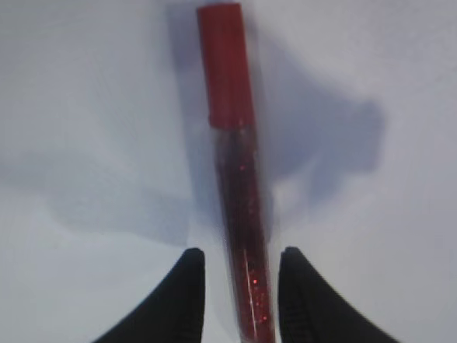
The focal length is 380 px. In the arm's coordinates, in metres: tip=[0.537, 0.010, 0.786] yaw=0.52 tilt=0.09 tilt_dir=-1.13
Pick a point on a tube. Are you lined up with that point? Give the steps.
Tube: pixel (233, 178)
Going straight down, the gripper lands at: (243, 246)
Error right in the image ≈ -0.004 m
Error up in the image ≈ 0.025 m
Image right, in the arm's axes = (cos(yaw), sin(yaw)) = (cos(0.52), sin(0.52)) = (0.868, 0.497)
Image up, in the arm's axes = (-sin(yaw), cos(yaw)) = (-0.497, 0.868)
Move = error right * image right + error up * image up = -0.004 * (0.868, 0.497) + 0.025 * (-0.497, 0.868) = (-0.016, 0.020) m
New position = tip + move = (0.537, 0.010) + (-0.016, 0.020) = (0.521, 0.030) m
Length of the move = sqrt((-0.016)^2 + 0.020^2) = 0.026 m
Lined up (within 0.02 m)? 0.026 >= 0.02, so no
